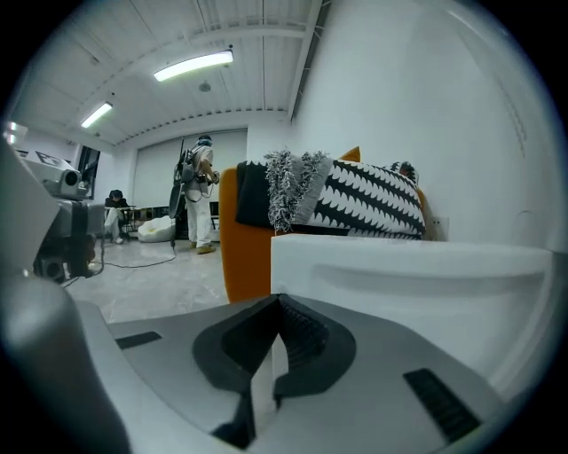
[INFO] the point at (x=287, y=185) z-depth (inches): 10
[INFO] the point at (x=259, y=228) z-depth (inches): 11
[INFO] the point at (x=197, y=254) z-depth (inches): 53
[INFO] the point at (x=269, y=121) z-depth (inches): 103
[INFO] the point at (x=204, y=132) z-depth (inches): 104
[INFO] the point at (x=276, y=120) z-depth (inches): 103
